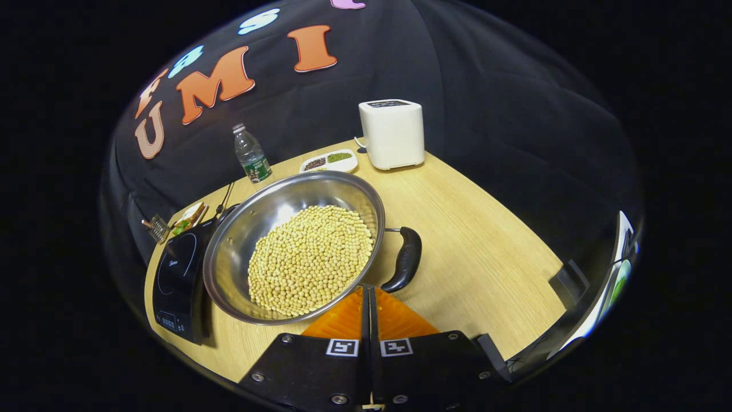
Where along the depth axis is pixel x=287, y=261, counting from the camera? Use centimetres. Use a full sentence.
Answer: From where the picture was taken, pixel x=287, y=261 is about 22.3 cm away.
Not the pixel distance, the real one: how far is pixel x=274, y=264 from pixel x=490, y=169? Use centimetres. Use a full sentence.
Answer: The segment joining pixel x=274, y=264 and pixel x=490, y=169 has a length of 76.3 cm.
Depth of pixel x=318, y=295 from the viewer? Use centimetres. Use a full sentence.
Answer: In camera coordinates, pixel x=318, y=295 has a depth of 17.8 cm.
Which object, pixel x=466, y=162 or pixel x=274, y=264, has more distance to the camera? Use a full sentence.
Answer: Comparing pixel x=274, y=264 and pixel x=466, y=162, the more distant object is pixel x=466, y=162.
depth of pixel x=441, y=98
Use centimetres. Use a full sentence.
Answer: The distance between the lens and pixel x=441, y=98 is 60.7 cm.
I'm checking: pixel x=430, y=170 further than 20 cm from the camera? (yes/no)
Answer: yes
